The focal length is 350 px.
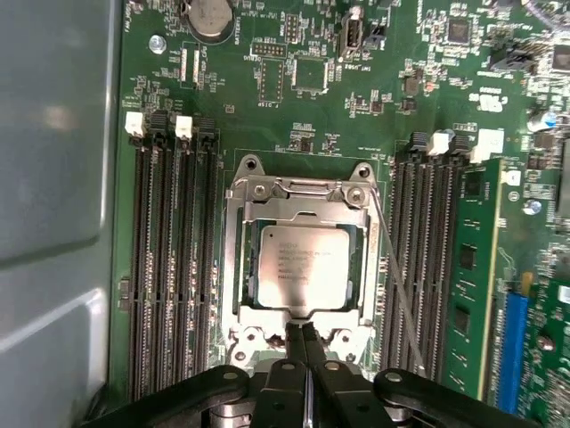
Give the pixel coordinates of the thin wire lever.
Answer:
[400, 286]

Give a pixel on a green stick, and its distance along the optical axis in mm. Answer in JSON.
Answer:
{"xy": [471, 268], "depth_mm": 164}

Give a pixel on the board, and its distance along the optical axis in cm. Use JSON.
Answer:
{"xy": [356, 107], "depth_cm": 17.6}

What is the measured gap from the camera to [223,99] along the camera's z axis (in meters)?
0.170

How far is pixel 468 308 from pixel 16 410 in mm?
183

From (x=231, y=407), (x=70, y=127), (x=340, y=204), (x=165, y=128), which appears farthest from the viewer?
(x=340, y=204)

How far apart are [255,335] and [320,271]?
45 mm

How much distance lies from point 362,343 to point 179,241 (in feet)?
0.348

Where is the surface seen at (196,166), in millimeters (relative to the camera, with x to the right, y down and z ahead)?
(-41, -26, 168)

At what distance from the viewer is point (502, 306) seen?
0.623 feet

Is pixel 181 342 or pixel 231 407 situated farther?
pixel 181 342

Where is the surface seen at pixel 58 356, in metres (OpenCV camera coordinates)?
(-0.089, 0.054, 0.138)

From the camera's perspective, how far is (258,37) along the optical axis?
6.68 inches

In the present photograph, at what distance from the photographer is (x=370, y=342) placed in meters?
0.184

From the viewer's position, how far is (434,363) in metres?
0.183

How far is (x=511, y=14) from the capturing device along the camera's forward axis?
18.1 cm

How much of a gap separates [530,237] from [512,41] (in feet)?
0.341

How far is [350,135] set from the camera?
177mm

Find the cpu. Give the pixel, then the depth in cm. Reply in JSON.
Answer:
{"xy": [302, 264], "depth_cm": 16.9}

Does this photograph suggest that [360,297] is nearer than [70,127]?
No

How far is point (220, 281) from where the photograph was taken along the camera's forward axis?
0.570ft
